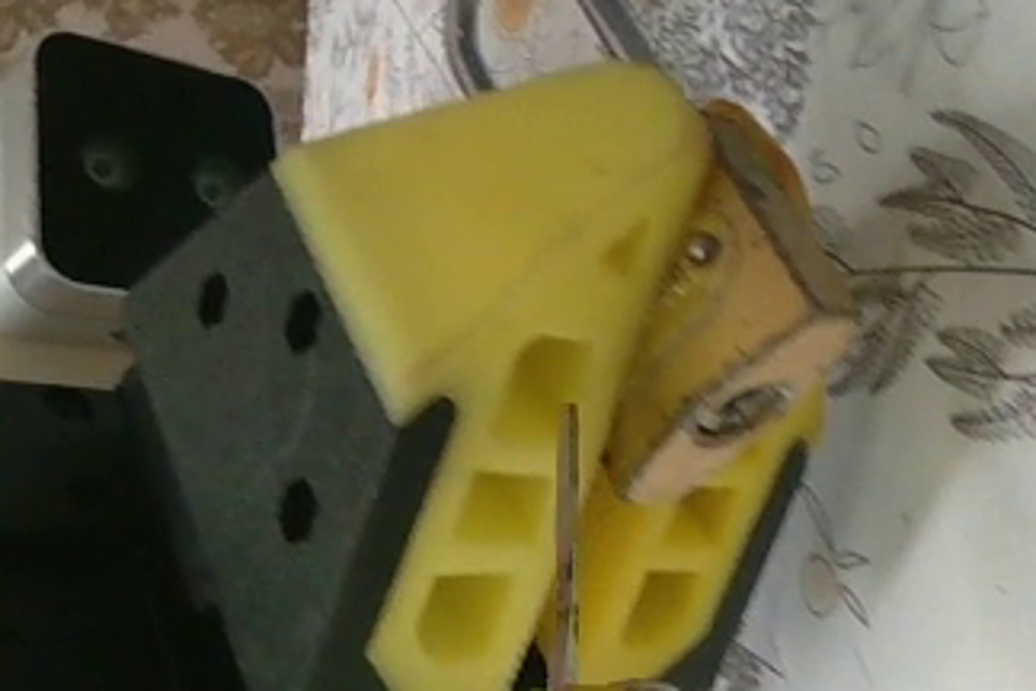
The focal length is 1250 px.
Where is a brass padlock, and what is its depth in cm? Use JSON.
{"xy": [740, 331], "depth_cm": 11.1}
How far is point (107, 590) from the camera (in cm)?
14.0
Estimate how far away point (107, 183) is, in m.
0.18
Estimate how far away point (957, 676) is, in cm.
13.6
